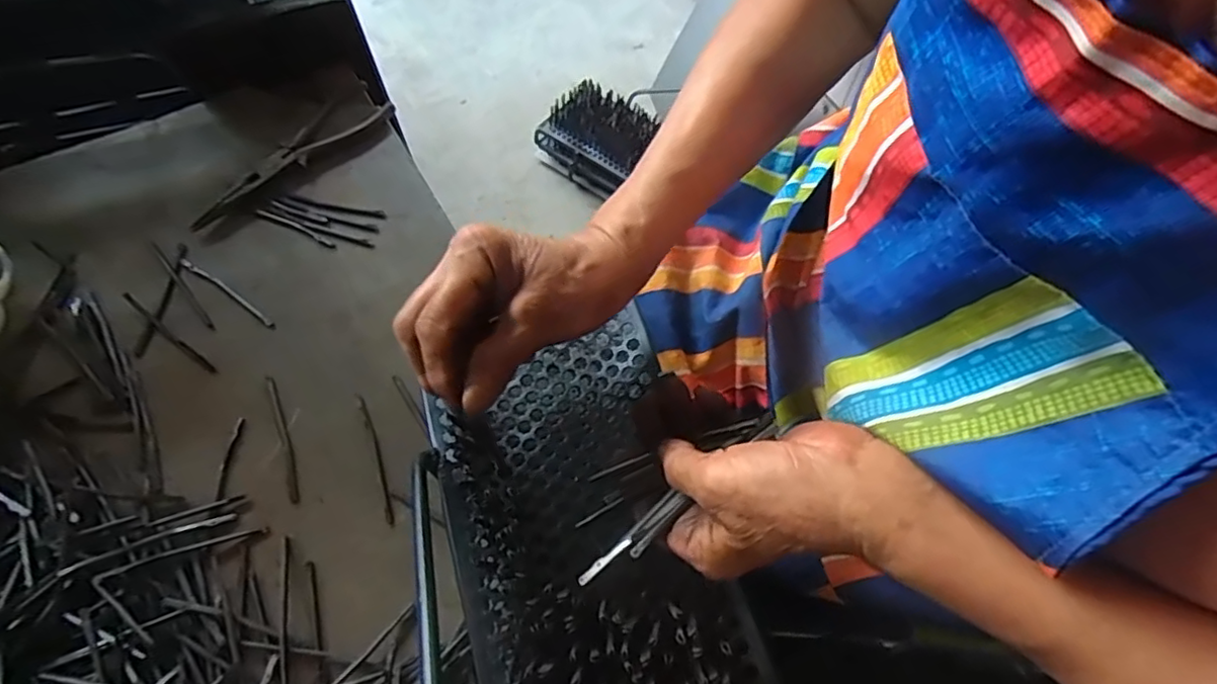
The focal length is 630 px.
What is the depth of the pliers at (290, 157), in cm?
54.8
